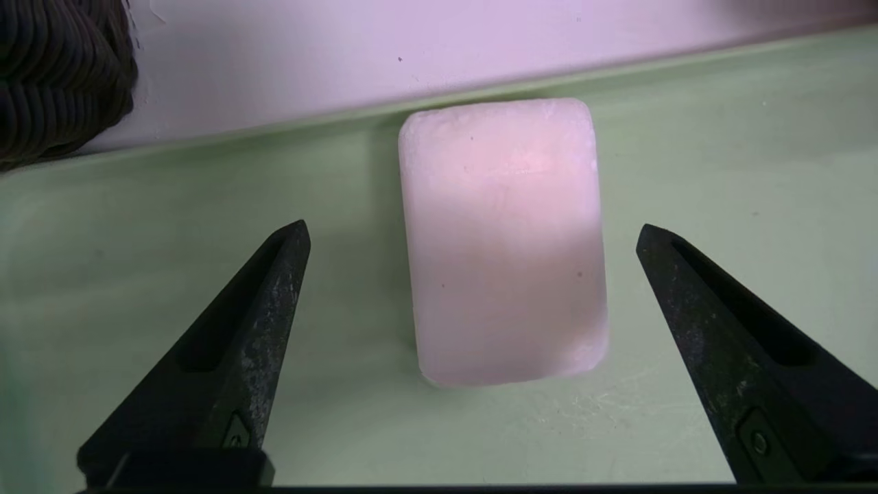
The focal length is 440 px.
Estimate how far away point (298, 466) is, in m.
0.162
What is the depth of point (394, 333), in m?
0.162
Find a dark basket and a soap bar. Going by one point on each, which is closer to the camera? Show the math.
Dark basket: at (62, 75), depth ~ 11.0 cm
Soap bar: at (503, 239), depth ~ 13.4 cm
Comparison: 11.0 < 13.4
Answer: dark basket
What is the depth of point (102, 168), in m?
0.153
